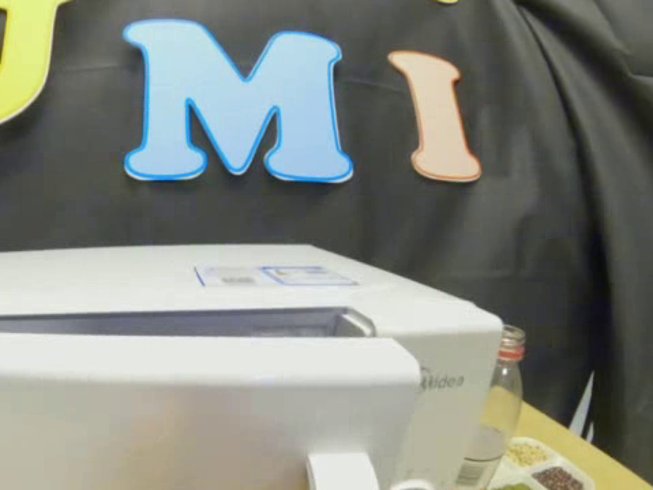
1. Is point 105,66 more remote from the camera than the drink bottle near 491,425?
yes
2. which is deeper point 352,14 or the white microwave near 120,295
My answer is point 352,14.
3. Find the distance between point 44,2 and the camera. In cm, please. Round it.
That's 53 cm.
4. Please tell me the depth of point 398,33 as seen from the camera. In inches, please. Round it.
Roughly 32 in from the viewpoint.
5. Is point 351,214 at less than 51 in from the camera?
yes
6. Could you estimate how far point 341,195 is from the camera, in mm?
It's roughly 751 mm from the lens.
